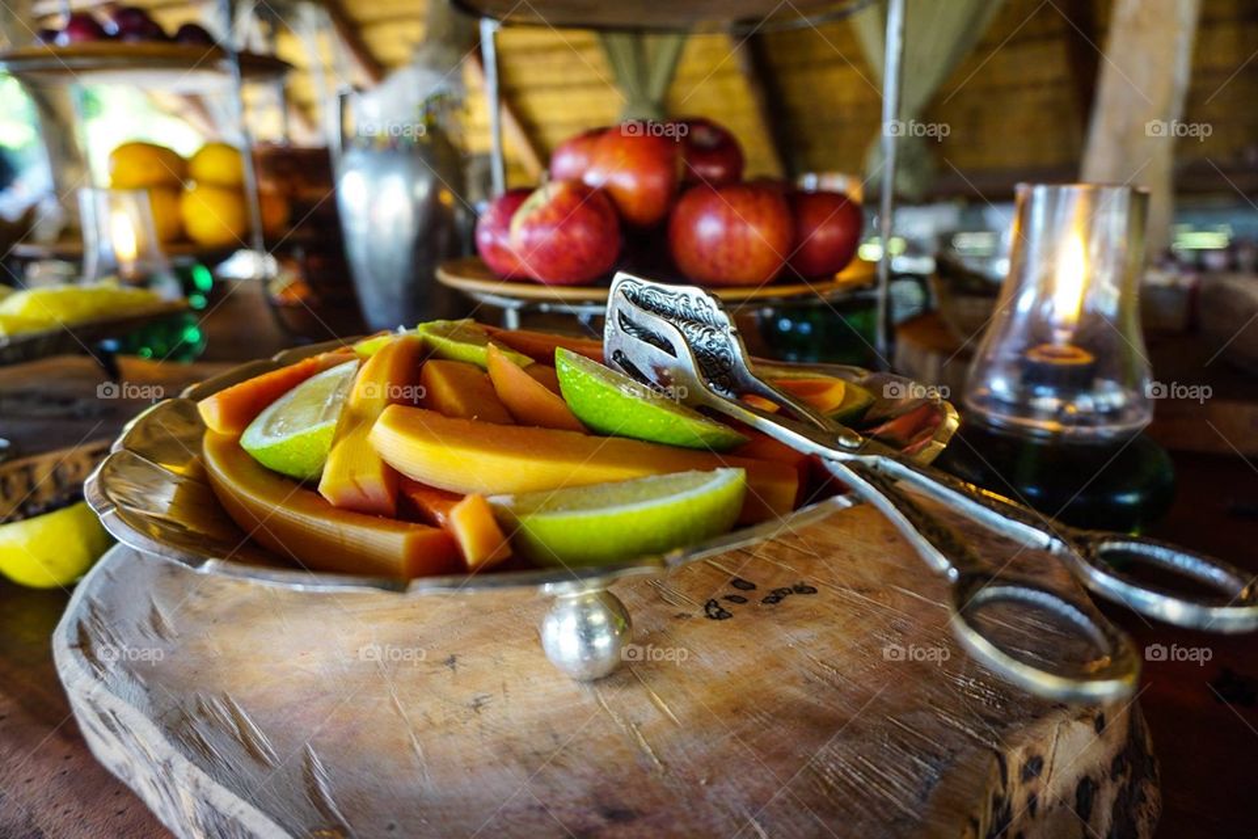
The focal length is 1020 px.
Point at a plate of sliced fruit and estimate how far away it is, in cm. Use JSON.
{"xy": [472, 471], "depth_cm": 31.1}
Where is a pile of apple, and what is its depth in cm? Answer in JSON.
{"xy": [665, 207], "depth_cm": 60.8}
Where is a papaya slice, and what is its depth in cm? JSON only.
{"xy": [552, 460], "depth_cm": 31.4}
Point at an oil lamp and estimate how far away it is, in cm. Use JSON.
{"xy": [1068, 367], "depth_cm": 52.8}
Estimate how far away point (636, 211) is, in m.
0.605
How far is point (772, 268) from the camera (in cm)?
56.9
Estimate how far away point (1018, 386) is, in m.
0.536
